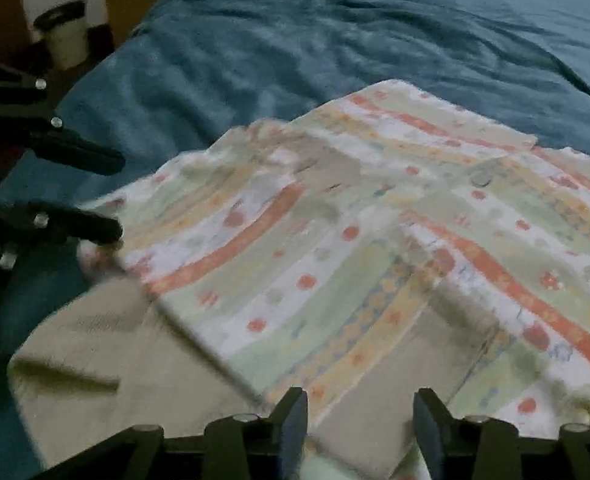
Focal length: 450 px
### Checking: how far is pixel [486, 45] from my camera right now?
Relative to the camera, pixel [486, 45] sits at a depth of 47.1 cm.

### Please report the distance between the lens and pixel [475, 119].
Pixel [475, 119] lies at roughly 35.4 cm from the camera.

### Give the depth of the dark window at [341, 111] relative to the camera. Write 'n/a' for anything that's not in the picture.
n/a

### Less than 50 cm between the lens and the striped garment at [419, 246]? Write 'n/a' for anything that's not in the picture.
yes

